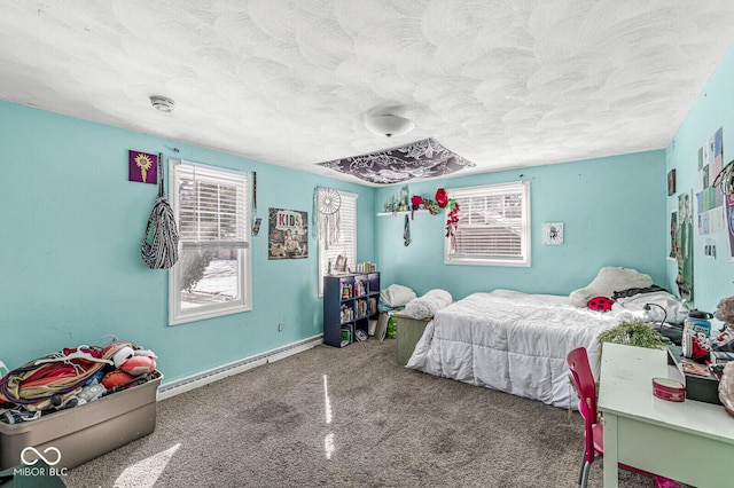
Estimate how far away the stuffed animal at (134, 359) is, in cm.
247.5
